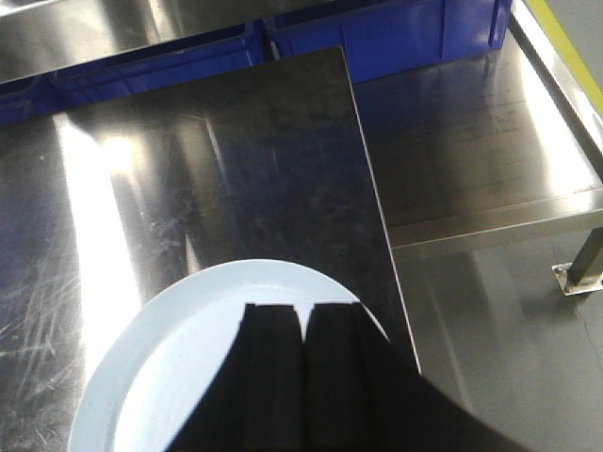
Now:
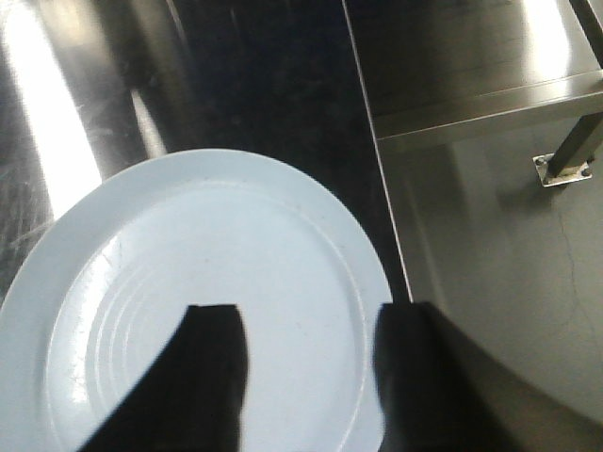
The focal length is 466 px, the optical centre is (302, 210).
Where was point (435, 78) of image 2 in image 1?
[451, 193]
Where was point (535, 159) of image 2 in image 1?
[554, 268]
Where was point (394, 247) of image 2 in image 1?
[409, 345]
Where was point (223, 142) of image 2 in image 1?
[268, 253]
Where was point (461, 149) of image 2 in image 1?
[481, 256]
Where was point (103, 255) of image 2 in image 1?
[167, 345]
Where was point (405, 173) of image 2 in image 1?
[428, 278]
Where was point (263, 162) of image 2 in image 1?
[301, 270]
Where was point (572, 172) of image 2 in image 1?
[592, 282]
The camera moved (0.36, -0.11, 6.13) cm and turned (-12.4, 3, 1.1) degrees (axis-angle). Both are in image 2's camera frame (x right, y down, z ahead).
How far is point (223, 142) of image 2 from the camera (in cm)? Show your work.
Same point in image 1: (268, 253)
Lens distortion: small
With the camera's turn undone = (268, 253) rotated by (12.4, -3, -1.1) degrees = (243, 153)
Shift in x = 243 − 223 = 20 px
Pixels from centre = 243 − 302 = -59 px
Depth = (focal length × move right − pixels from centre × move ahead) / shift = (466 × 0.36 − (-59) × 6.13) / 20 = (167.76 − (-361.67)) / 20 = 529.43 / 20 = 26.5 cm
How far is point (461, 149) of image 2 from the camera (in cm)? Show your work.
Same point in image 1: (481, 256)
Lens distortion: small
With the camera's turn undone = (481, 256) rotated by (12.4, -3, -1.1) degrees = (454, 152)
Shift in x = 454 − 461 = -7 px, too small to triangulate
Estimated depth ≈ 110.7 cm
